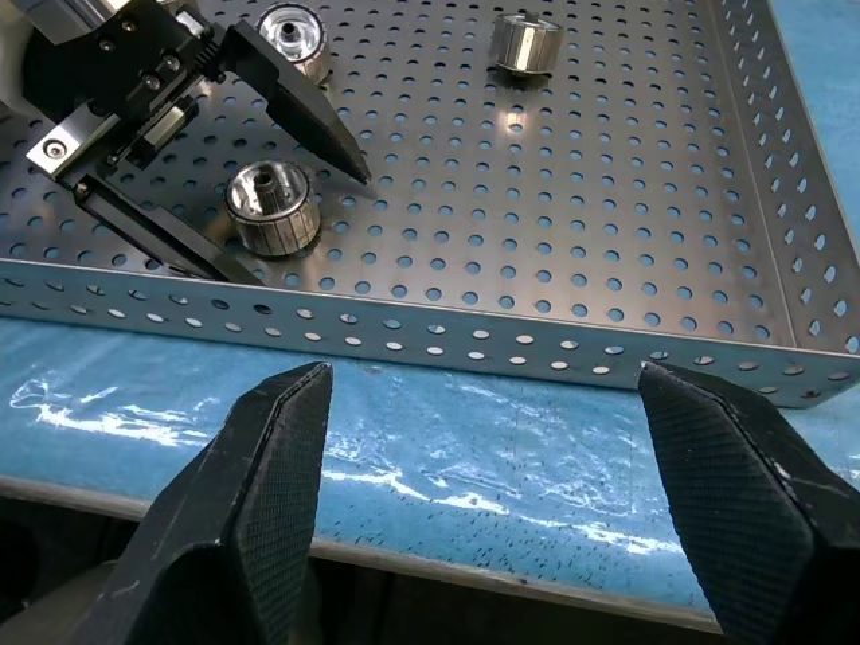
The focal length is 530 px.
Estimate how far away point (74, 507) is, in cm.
17.8
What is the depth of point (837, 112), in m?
0.256
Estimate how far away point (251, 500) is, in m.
0.063
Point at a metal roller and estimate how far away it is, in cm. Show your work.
Pixel: (274, 207)
Opposite edges: (256, 161), (289, 254)
Size in the image = √((289 - 256)² + (254 - 161)²) = 99 px
Actual size ≈ 3.9 cm
Depth = focal length · actual size / size in the image = 530 · 3.9 / 99 = 20.9 cm
